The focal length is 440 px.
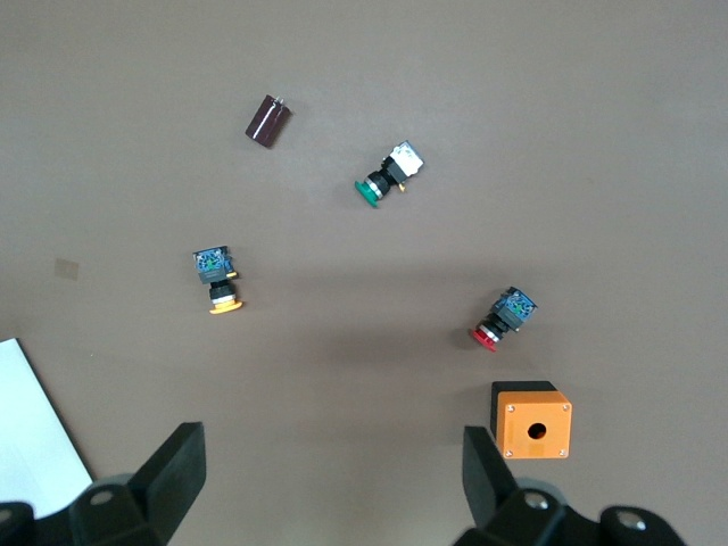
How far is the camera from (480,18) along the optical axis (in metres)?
0.49

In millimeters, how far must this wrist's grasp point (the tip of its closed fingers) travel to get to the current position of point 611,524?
94

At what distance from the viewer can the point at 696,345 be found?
1.816ft

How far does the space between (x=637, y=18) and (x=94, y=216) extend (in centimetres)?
67.8

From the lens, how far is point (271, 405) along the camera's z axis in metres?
0.58

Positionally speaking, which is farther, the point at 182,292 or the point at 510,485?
the point at 182,292

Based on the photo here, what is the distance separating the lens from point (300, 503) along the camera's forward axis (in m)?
0.61

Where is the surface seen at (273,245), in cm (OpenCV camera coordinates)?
(-11.5, -3.7, 54.4)

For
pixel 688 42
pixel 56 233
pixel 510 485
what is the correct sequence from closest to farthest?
pixel 510 485
pixel 688 42
pixel 56 233

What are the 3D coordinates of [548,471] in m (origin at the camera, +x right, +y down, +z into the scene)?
(0.245, 0.265, 0.589)

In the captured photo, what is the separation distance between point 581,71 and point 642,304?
291mm

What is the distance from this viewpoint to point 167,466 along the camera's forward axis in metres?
0.12

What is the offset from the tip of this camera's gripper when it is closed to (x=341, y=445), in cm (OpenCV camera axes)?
(-2.3, 16.9, 42.6)

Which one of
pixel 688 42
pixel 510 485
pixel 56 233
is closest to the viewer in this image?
pixel 510 485

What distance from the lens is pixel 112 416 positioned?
590 mm

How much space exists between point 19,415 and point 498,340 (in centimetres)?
59.5

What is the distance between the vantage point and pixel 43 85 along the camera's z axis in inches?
20.31

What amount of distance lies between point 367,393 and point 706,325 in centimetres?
43.7

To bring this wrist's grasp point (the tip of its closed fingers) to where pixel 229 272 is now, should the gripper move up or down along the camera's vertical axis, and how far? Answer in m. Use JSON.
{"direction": "up", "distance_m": 0.063}

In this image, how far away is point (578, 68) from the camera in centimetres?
49.9

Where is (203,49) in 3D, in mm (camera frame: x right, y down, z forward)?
(-189, -261, 505)

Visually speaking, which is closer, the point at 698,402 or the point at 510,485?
the point at 510,485

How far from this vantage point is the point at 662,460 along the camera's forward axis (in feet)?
1.91

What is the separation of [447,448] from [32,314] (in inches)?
22.56

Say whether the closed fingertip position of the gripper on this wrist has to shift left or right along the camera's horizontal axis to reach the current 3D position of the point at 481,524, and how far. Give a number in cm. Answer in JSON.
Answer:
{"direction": "right", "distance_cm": 4.3}

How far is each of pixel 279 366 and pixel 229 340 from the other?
0.239 ft

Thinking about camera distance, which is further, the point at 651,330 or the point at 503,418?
the point at 651,330
